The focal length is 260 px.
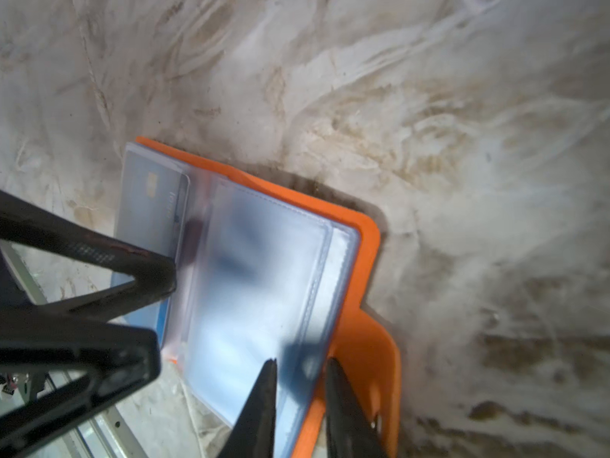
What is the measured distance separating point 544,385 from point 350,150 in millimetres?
84

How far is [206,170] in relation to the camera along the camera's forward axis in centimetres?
11.1

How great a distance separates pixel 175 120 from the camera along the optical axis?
0.133 m

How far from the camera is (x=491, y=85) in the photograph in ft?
0.235

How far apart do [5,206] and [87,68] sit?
13.9 centimetres

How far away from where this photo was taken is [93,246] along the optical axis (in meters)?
0.092

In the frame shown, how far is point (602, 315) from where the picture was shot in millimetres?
64

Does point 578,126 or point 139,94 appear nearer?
point 578,126

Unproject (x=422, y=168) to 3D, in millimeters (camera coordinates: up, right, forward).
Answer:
(18, 37, 81)

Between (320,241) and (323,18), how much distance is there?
2.98 inches

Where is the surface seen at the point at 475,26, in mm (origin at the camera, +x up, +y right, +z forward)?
(53, 48, 72)

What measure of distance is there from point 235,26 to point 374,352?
13.6cm

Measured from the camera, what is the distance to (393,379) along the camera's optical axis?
8.5cm

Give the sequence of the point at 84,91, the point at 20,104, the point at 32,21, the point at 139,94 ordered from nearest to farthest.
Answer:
1. the point at 139,94
2. the point at 84,91
3. the point at 32,21
4. the point at 20,104

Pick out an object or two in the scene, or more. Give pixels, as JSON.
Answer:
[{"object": "clear sleeves", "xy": [257, 278]}]

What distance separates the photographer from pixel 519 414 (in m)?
0.073

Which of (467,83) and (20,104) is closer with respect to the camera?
(467,83)

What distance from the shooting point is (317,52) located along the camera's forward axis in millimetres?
95
